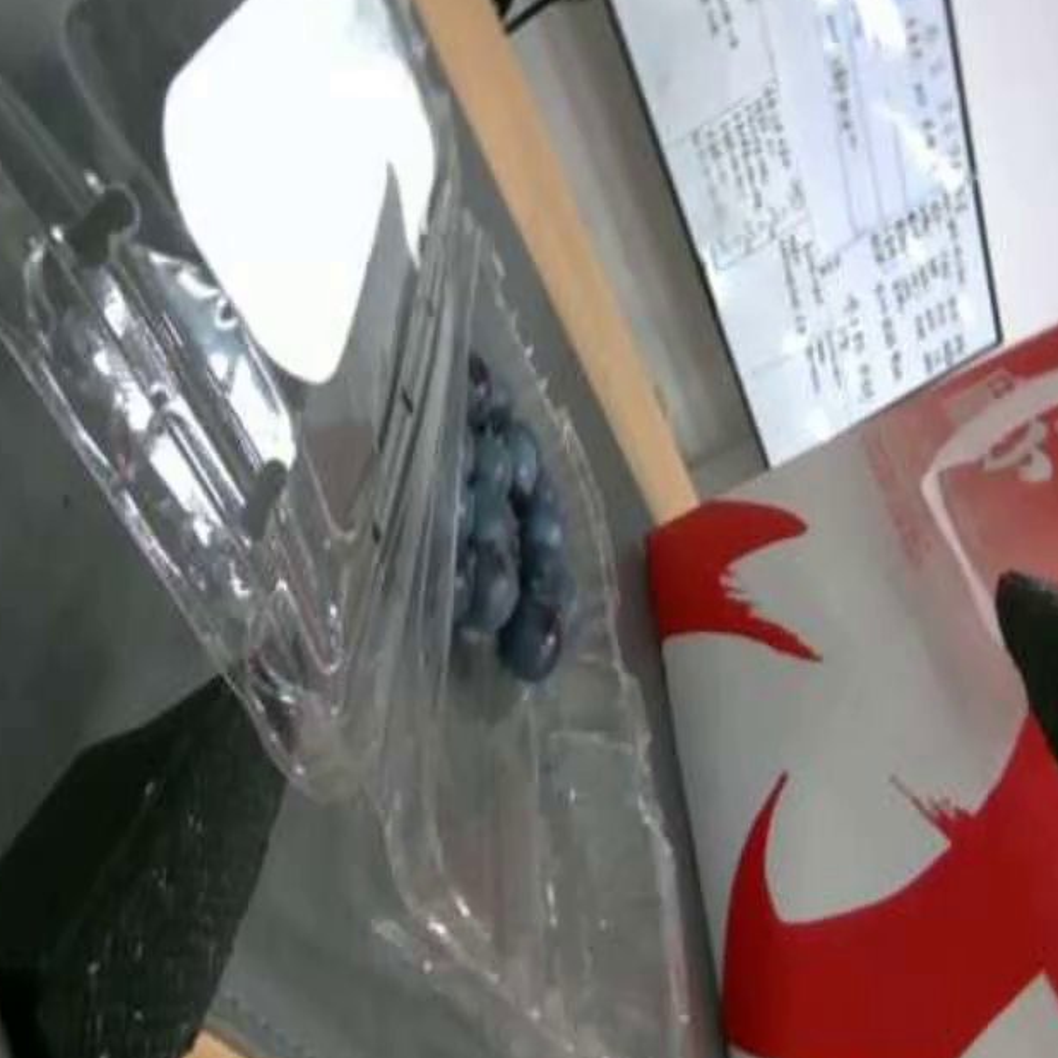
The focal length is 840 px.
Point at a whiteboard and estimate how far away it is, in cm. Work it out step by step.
Position in the image: (791, 55)
Opposite edges: (683, 211), (965, 114)
Span in the image = √((965 − 683)² + (211 − 114)²) = 298 px
Actual span ≈ 89.9 cm
Depth = focal length × actual span ÷ span in the image = 840 × 89.9 ÷ 298 = 253.4 cm
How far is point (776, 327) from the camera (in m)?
2.951
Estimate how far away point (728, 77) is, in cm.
245.4
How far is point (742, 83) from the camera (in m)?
2.470
